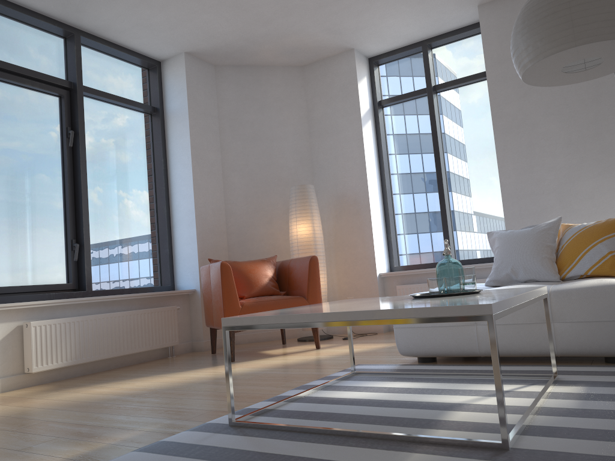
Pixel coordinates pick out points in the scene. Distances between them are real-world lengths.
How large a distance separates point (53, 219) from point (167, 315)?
4.16ft

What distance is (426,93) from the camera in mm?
5665

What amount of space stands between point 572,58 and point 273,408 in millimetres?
2077

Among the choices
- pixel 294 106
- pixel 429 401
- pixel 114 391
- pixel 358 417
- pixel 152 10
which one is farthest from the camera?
pixel 294 106

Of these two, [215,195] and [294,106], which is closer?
[215,195]

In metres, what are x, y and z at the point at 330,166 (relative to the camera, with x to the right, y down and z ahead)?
(0.25, -0.69, 5.77)

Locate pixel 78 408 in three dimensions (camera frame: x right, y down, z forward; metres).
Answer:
(-1.22, 0.95, 2.85)

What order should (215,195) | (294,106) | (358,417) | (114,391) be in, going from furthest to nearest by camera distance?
(294,106) → (215,195) → (114,391) → (358,417)

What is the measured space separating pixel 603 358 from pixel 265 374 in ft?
6.52

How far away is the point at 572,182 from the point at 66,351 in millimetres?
4266

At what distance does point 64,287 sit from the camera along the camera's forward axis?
4.42m

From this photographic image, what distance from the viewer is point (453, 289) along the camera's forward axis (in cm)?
237

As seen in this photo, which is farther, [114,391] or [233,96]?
[233,96]

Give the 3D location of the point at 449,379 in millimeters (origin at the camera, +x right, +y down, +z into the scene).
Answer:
(716, 752, 2685)

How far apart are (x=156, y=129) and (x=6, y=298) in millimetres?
2296

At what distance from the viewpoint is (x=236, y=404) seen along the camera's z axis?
2.59 m

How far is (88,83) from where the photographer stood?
4935mm

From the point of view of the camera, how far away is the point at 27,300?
13.3ft

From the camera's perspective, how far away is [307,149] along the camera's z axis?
591 centimetres

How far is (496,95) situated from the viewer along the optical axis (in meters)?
4.86

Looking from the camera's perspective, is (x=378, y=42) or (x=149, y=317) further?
(x=378, y=42)

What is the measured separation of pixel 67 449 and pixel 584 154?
4.30m

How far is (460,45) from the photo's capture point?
18.1 feet
